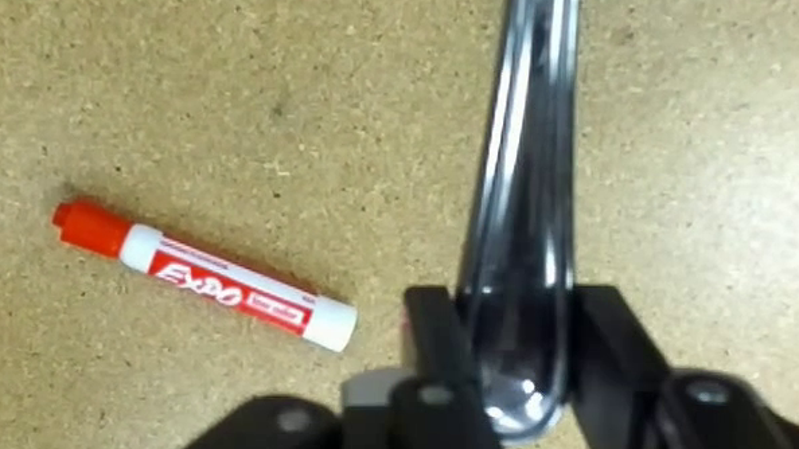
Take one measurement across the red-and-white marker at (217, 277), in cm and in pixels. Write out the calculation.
Real size ≈ 12.4 cm
Opposite edges: (56, 212), (351, 332)
Apparent size = √((351 - 56)² + (332 - 212)²) = 318 px
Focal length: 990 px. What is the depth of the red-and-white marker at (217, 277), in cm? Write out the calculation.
Distance = focal length · real size / apparent size = 990 · 12.4 / 318 = 38.6 cm
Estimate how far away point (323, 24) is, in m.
0.362
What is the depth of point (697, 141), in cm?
37.4
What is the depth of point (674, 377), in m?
0.133
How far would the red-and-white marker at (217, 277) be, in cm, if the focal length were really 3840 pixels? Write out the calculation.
Distance = focal length · real size / apparent size = 3840 · 12.4 / 318 = 149.7 cm
